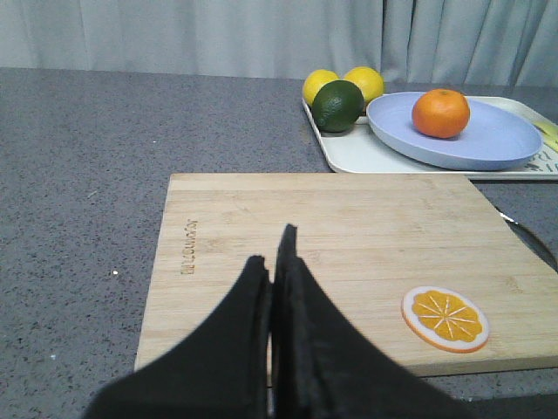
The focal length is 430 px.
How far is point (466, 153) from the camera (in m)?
0.576
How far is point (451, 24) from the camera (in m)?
0.783
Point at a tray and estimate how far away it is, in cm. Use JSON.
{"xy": [355, 152], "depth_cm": 55.7}
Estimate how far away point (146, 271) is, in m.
0.347
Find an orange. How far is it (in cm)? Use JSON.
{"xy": [440, 111], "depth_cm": 56.2}
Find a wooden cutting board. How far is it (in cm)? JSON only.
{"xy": [380, 236], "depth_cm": 38.1}
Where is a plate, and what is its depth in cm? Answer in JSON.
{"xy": [499, 140], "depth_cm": 61.1}
